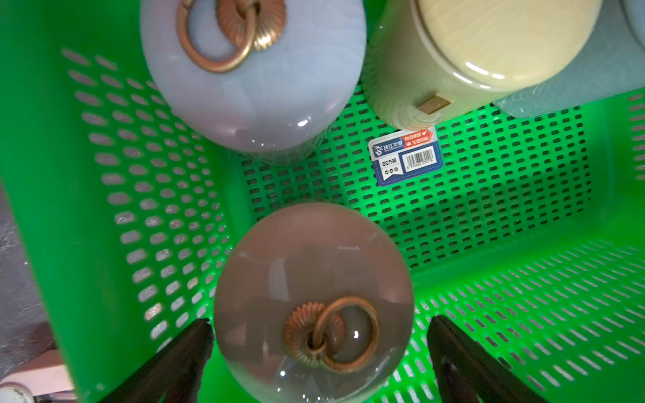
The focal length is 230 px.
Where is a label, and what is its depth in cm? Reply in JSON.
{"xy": [404, 153], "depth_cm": 17.5}
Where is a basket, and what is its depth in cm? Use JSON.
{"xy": [516, 230], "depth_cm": 19.0}
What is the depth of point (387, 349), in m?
0.084
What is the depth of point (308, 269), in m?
0.080
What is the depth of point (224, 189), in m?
0.159
